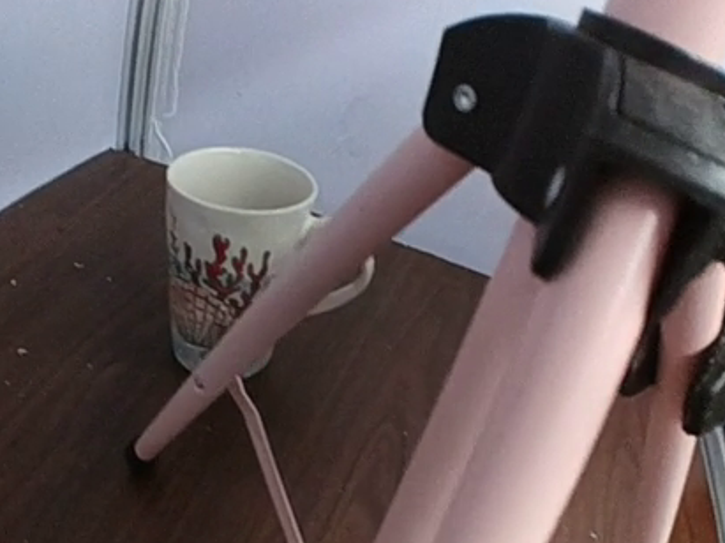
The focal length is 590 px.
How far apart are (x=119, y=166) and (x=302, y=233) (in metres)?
0.377

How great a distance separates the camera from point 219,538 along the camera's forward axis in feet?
0.971

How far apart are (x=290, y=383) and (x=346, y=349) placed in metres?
0.062

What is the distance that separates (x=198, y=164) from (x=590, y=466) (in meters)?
0.352

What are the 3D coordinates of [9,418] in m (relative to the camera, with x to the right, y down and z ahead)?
(-0.226, 0.086, 0.324)

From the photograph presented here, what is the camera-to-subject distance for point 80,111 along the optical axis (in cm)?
59.2

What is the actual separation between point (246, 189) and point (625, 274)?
1.175 ft

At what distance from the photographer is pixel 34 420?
1.079ft

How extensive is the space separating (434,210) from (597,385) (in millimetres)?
594

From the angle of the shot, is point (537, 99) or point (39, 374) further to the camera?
point (39, 374)

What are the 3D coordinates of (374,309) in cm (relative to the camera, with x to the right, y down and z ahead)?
(1.1, 3.3, 51.0)

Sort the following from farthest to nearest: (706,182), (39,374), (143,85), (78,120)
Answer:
(143,85), (78,120), (39,374), (706,182)

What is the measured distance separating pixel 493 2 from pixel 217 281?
397 mm

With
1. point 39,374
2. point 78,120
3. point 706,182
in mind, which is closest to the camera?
point 706,182

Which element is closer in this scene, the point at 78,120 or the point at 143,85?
the point at 78,120

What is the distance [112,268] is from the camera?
0.476 meters

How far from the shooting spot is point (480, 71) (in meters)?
0.082

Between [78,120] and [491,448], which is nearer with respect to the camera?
[491,448]

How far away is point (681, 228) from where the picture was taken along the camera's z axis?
0.193 ft

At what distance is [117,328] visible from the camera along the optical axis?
41.5 centimetres

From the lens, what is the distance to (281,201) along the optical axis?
392 mm

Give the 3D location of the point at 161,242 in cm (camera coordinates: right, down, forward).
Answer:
(-18.4, -2.9, 52.4)

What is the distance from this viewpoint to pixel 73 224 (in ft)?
1.695
